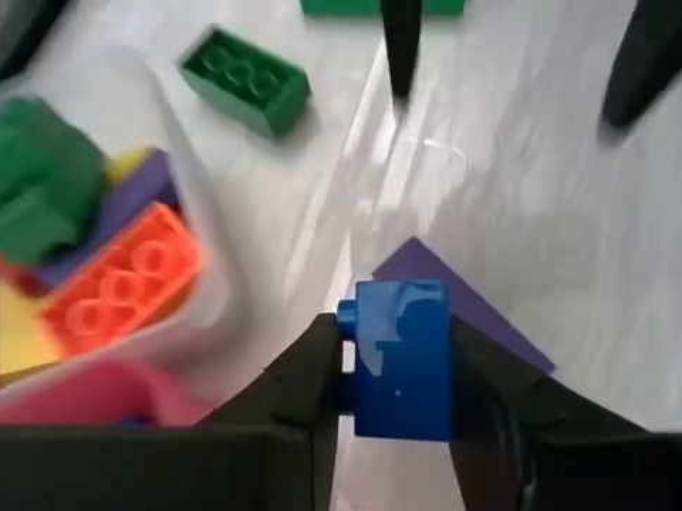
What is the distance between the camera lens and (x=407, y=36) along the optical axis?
120 millimetres

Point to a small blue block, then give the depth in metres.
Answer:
[401,359], 0.091 metres

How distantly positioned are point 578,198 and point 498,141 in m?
0.045

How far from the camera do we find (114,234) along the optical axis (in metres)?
0.184

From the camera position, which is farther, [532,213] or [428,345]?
[532,213]

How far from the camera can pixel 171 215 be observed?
0.568 ft

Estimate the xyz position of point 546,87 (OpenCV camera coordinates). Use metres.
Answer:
(0.101, -0.083, 0.229)

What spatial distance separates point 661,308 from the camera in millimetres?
187

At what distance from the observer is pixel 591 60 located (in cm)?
23.1

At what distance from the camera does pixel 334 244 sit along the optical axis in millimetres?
216

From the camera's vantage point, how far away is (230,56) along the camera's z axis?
238 mm

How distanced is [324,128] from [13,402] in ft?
0.580

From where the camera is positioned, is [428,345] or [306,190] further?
[306,190]

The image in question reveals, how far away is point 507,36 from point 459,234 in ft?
0.381

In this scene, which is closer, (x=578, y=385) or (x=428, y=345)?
(x=428, y=345)

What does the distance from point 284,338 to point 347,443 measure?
52 millimetres

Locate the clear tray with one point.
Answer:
(202,315)

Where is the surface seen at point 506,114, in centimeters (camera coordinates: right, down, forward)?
(8.1, -6.9, 22.7)

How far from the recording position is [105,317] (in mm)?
166
